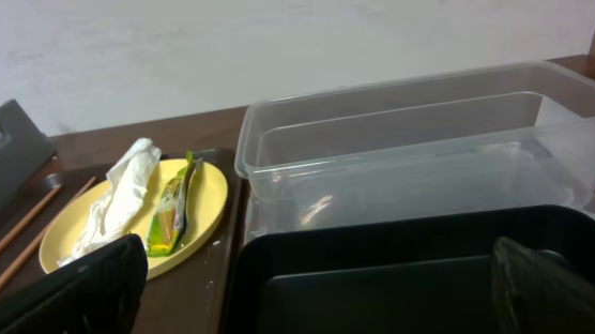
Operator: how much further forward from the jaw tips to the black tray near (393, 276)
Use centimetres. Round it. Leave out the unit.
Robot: 13
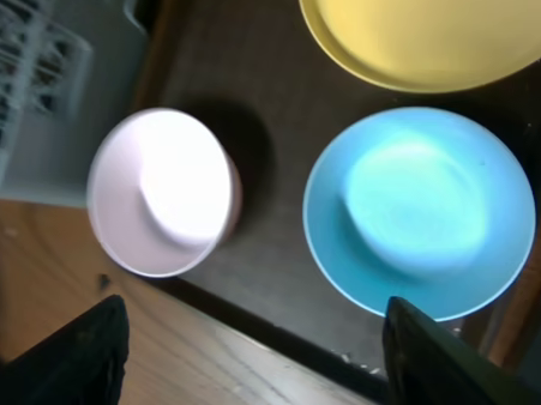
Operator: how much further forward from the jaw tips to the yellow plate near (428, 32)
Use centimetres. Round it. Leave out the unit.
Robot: 21
